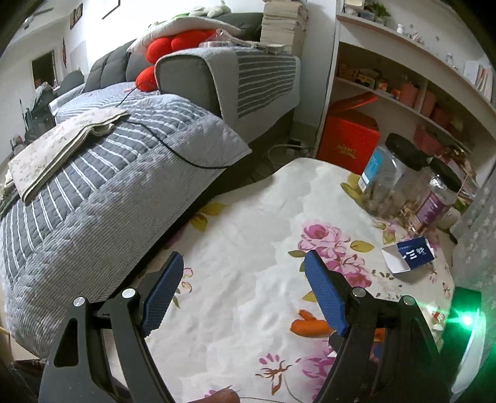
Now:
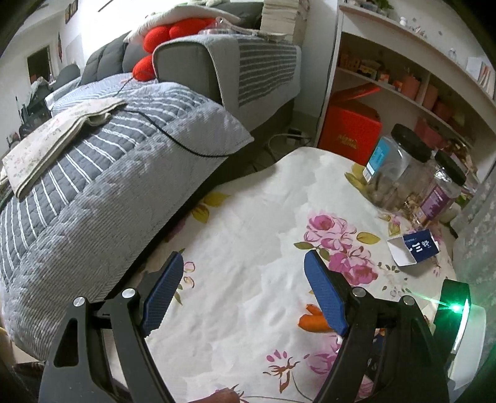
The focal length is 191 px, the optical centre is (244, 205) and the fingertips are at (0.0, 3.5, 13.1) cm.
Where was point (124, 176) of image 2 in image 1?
[126, 186]
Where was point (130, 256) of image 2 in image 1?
[132, 262]
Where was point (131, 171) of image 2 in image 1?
[133, 181]
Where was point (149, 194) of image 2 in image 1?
[150, 203]
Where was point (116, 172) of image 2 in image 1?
[119, 182]
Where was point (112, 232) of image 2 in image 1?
[115, 238]
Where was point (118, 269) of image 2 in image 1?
[119, 273]
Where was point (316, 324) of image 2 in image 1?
[308, 329]
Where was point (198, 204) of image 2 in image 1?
[197, 214]
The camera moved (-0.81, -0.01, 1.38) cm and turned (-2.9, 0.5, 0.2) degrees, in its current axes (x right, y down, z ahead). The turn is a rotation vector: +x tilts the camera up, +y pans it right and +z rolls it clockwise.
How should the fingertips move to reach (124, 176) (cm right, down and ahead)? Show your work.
In image 1: (126, 186)
Lens distortion: too large to triangulate
Depth ~ 20.8 cm
Right of the camera ~ -15.4 cm
Down from the camera ~ -3.7 cm
From the fingertips = (right, down, depth) - fingertips = (-15.4, -3.7, 20.8) - (0.0, 3.5, 13.1) = (-15.4, -7.2, 7.7) cm
Between the fingers? no
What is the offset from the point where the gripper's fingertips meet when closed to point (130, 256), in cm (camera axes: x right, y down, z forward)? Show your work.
In image 1: (132, 262)
Lens distortion: too large to triangulate
Depth ~ 21.3 cm
Right of the camera ~ -14.9 cm
Down from the camera ~ 6.8 cm
From the fingertips = (right, down, depth) - fingertips = (-14.9, 6.8, 21.3) - (0.0, 3.5, 13.1) = (-14.9, 3.3, 8.2) cm
Between the fingers? no
